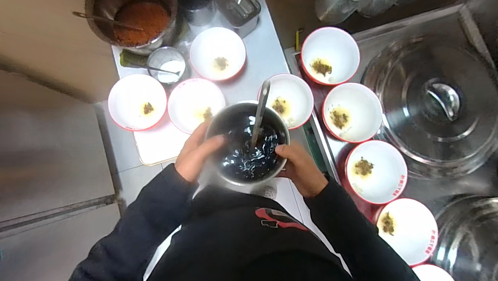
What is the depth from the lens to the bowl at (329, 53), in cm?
65.4
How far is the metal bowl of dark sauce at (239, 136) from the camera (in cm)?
42.8
